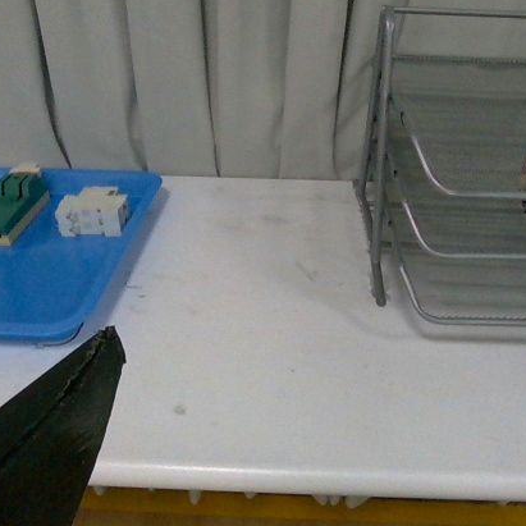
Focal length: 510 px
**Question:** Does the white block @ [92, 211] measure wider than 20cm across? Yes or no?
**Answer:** no

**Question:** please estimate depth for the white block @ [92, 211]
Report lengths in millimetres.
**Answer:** 603

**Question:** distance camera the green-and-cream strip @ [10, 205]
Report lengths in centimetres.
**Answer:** 62.8

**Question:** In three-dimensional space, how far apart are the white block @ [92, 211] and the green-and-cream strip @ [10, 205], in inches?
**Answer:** 4.5

